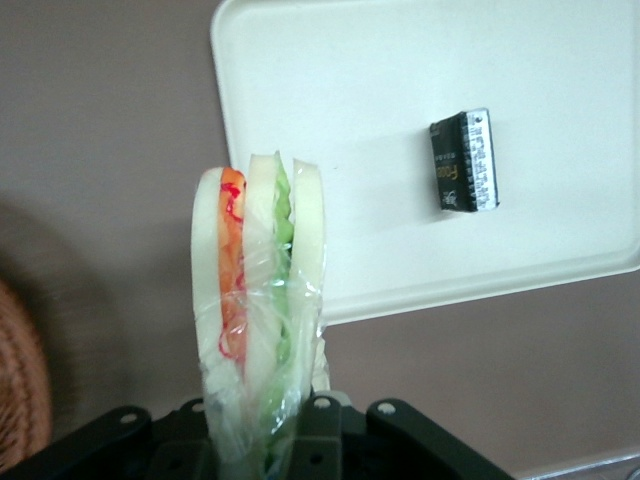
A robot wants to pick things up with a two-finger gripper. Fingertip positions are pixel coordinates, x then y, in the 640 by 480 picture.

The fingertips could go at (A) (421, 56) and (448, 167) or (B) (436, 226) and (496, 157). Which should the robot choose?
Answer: B

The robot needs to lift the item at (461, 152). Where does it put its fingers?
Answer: [[442, 111], [469, 216]]

